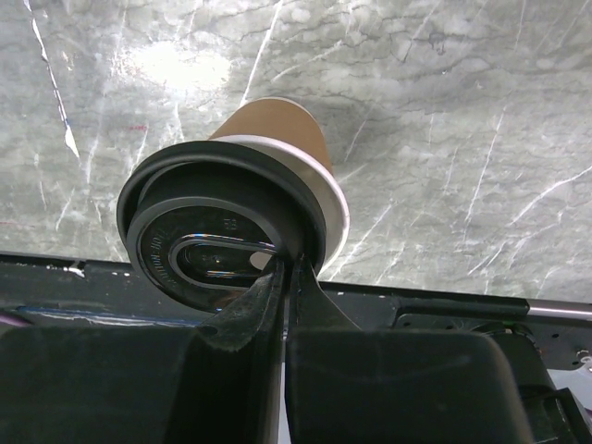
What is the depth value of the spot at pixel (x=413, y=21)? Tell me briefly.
That's 19.8 cm.
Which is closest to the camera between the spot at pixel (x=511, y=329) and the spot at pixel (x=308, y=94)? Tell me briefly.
The spot at pixel (x=308, y=94) is nearer the lens.
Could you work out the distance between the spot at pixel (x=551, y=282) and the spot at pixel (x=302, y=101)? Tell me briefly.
My estimate is 26.5 cm.
